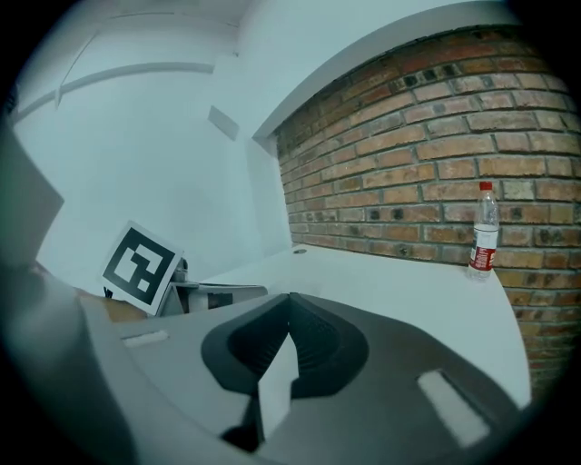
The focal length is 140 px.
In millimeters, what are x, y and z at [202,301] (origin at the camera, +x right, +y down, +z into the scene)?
(-93, 75, 120)

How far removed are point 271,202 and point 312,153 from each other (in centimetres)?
35.3

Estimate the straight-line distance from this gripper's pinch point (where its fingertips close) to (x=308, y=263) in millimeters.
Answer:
417

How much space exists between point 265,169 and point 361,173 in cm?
53.3

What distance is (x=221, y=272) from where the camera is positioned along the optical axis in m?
0.740

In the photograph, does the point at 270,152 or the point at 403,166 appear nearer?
the point at 403,166

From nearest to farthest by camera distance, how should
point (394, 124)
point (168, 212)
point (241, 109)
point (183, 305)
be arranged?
point (183, 305), point (394, 124), point (168, 212), point (241, 109)

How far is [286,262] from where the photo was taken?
0.562m

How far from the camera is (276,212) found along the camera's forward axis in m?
0.798

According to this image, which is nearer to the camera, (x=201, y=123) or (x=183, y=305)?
(x=183, y=305)

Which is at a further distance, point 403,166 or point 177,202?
point 177,202

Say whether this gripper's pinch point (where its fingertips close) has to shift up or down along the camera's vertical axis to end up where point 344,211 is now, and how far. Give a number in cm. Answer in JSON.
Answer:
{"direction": "up", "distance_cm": 12.9}

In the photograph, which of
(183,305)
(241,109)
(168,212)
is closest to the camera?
(183,305)

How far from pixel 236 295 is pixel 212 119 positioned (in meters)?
0.991

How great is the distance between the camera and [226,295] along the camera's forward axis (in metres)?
0.136

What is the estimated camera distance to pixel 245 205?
79.1 cm

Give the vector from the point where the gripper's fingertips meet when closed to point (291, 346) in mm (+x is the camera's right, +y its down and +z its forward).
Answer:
(8, 141, 83)

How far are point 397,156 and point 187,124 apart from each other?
3.452 ft

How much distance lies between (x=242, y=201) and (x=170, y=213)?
0.414 metres

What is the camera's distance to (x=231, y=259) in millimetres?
775

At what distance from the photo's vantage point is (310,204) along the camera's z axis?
65.6cm

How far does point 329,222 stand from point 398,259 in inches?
12.04

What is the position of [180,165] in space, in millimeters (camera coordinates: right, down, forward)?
(-607, -354, 588)

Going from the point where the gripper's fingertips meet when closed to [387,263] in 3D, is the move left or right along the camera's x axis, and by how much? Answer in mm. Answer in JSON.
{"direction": "right", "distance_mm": 311}

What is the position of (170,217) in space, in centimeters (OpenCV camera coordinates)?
(-63.1, -6.7, 57.7)

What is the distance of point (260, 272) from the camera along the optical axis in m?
0.500

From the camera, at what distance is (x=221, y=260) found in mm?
740
